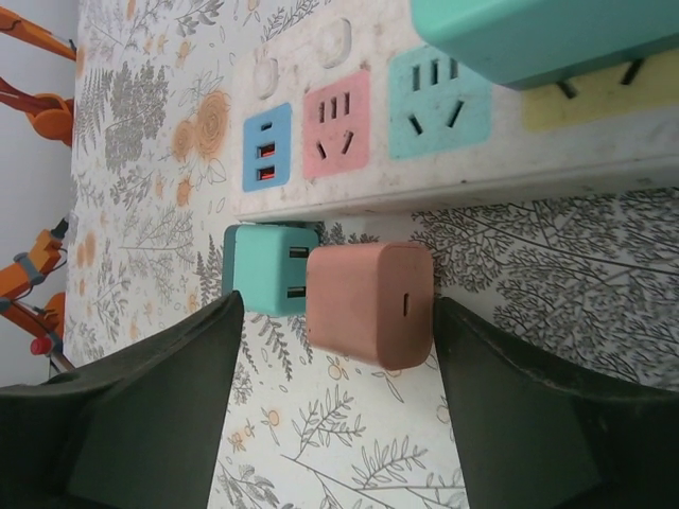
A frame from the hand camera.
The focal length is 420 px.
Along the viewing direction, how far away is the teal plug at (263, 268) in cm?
The range from the camera to the teal plug at (263, 268) is 18.6 centimetres.
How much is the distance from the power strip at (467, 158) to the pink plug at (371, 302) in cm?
From the power strip at (467, 158) to the pink plug at (371, 302) it is 5.5 centimetres.
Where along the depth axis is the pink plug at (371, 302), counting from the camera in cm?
The camera depth at the pink plug at (371, 302) is 13.9 centimetres.
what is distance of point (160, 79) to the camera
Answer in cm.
The camera depth at point (160, 79) is 33.8 centimetres.
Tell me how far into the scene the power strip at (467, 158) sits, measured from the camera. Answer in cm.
The distance between the lens and the power strip at (467, 158) is 11.3 centimetres.
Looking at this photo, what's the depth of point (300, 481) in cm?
Point (300, 481) is at a depth of 20.5 centimetres.
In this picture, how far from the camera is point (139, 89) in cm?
The estimated depth of point (139, 89) from the camera is 37.0 centimetres.
